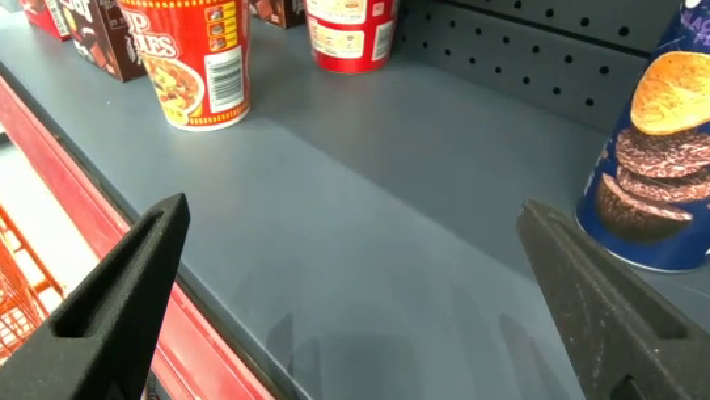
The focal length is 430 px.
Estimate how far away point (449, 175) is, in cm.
25.5
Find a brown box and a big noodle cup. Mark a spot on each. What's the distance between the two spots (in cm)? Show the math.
Brown box: pixel (105, 43), depth ≈ 33.3 cm
Big noodle cup: pixel (351, 12), depth ≈ 35.7 cm
Offset in the image plane ≈ 19.8 cm
Depth offset = 35.7 − 33.3 = 2.4 cm
Distance = √(offset in the image plane² + depth offset²) = √(19.8² + 2.4²) = 19.9 cm
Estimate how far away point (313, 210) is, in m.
0.23
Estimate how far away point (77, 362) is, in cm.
7.0
